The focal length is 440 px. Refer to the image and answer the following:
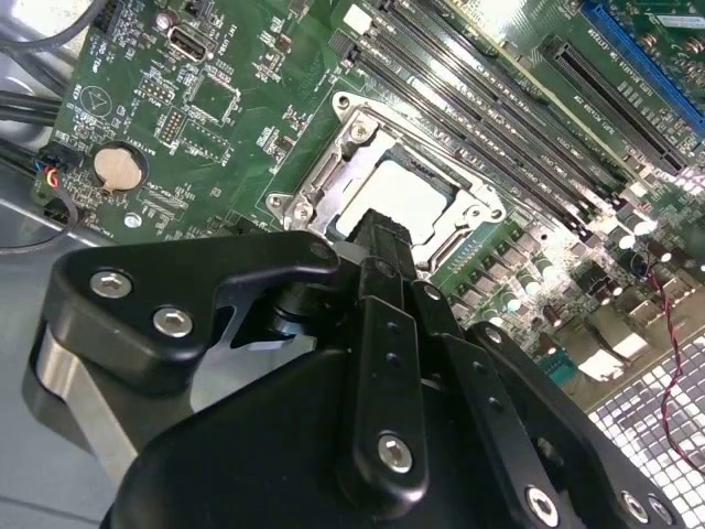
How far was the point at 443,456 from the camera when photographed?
0.08 m

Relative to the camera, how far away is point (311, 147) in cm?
19.8

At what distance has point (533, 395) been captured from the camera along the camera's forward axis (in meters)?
0.10

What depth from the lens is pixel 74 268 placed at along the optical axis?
72mm

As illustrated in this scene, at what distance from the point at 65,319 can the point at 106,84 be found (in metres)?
0.15

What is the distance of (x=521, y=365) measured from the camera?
113mm

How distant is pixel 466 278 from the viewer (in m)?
0.24

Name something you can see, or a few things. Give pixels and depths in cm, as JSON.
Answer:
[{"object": "cpu", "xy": [410, 197], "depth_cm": 20.6}]

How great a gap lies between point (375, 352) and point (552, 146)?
0.16 metres

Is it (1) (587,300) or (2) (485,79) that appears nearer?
(2) (485,79)

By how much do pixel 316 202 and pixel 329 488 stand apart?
0.16 metres

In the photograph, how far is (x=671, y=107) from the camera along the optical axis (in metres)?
0.20

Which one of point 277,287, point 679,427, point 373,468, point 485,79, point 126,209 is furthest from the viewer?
point 679,427

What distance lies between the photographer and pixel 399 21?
0.557 ft

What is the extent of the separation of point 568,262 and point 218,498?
23.4cm

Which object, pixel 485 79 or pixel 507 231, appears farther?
pixel 507 231

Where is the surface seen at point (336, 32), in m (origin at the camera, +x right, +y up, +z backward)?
(-0.005, 0.084, -0.159)

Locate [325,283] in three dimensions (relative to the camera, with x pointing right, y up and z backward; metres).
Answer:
(-0.007, -0.006, -0.114)
